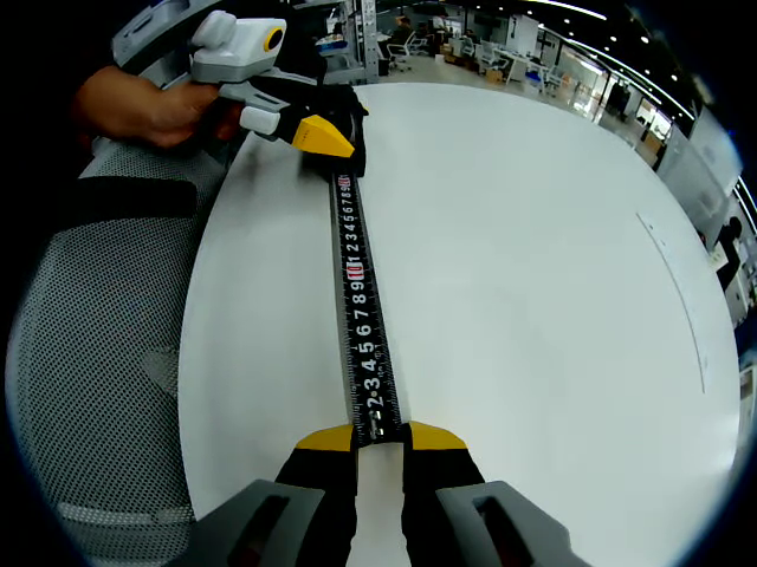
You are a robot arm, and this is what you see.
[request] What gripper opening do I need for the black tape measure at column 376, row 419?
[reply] Around 2.1cm
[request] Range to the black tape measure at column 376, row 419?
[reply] Around 10.6cm
